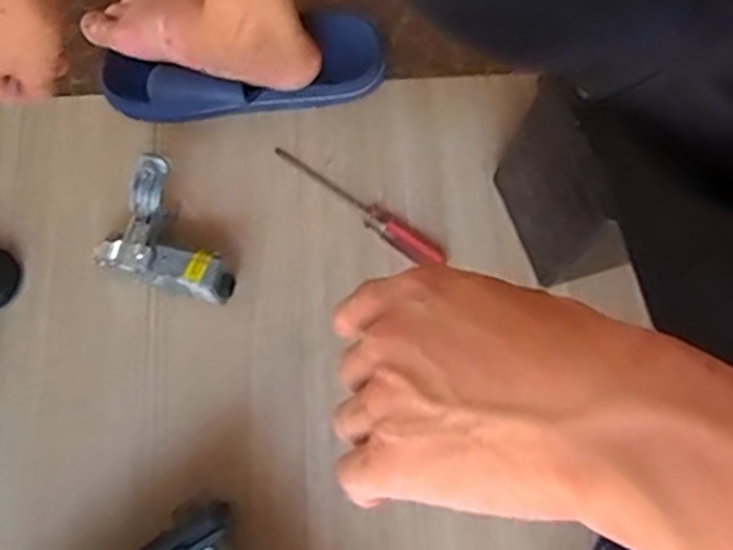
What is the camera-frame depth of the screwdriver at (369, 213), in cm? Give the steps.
Opposite edges: (279, 147), (441, 264)
True size across the view ≈ 19.3 cm
Size in the image = √((441 − 279)² + (264 − 147)²) = 200 px
Focal length ≈ 760 px
Distance from the camera = focal length × true size / size in the image = 760 × 19.3 / 200 = 73.3 cm
